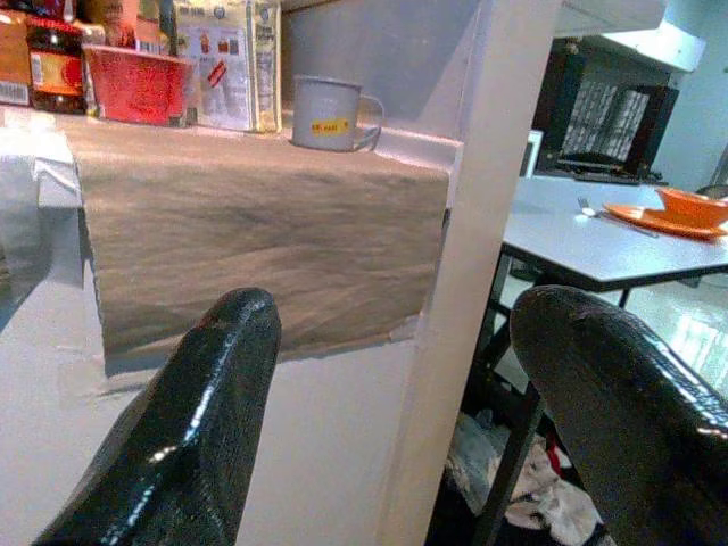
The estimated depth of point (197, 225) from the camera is 35.7 centimetres.
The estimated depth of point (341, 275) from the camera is 45.6 centimetres.
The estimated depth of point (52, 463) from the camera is 38.6 centimetres.
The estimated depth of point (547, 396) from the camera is 9.1 centimetres.
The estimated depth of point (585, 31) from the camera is 59.3 centimetres.
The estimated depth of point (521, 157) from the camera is 53.6 centimetres.
